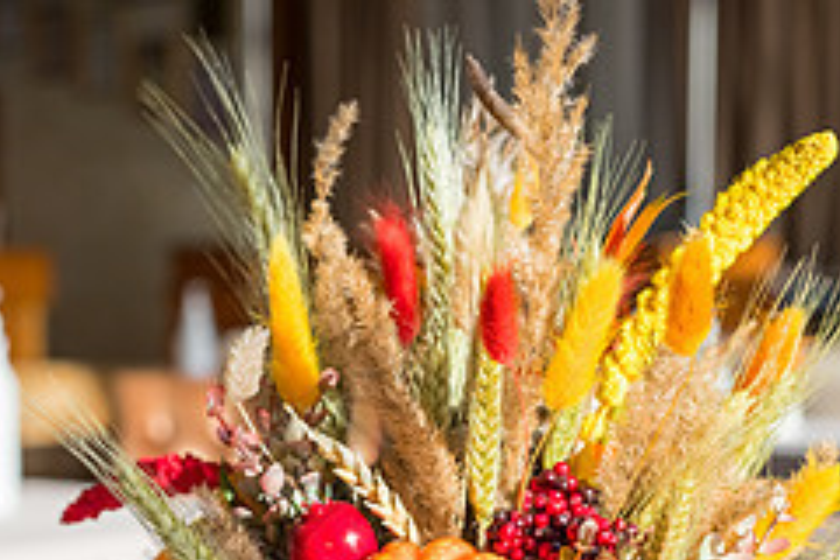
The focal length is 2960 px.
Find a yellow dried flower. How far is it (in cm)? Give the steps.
Position in the image: (726, 250)
Edges: (586, 439), (827, 131)
Apparent span = sqrt((827 - 586)**2 + (439 - 131)**2) = 391 px
Real span ~ 13.9 cm
Distance = focal length * real span / apparent span = 2960 * 13.9 / 391 = 105.2 cm
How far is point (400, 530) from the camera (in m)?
1.052
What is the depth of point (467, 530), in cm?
107.0
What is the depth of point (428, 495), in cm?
105.6
